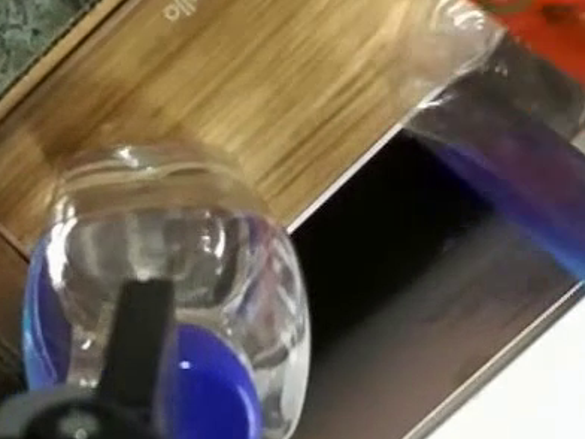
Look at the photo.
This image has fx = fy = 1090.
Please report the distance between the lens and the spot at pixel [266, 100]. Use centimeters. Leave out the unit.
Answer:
36.8
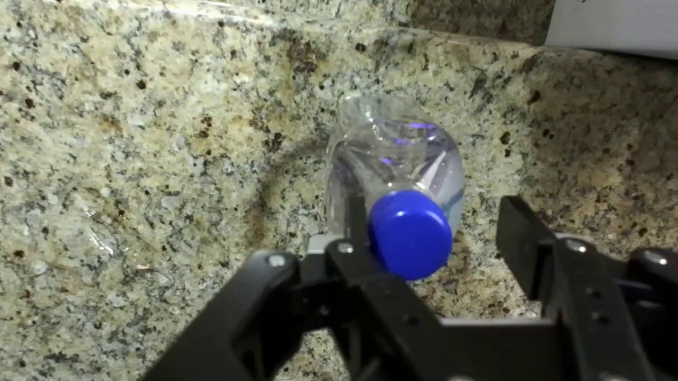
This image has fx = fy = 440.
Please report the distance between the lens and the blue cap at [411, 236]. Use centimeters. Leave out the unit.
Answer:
14.9
